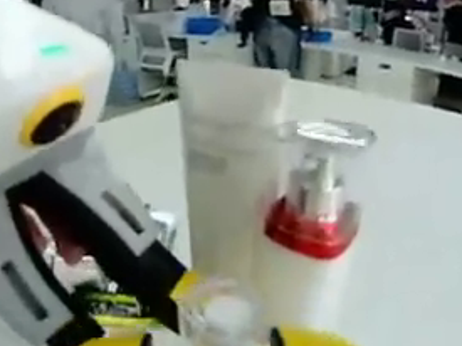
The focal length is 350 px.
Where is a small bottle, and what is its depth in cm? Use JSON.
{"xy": [311, 225], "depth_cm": 13.8}
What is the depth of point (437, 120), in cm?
73.8
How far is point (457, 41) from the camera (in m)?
2.82
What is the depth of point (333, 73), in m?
4.34
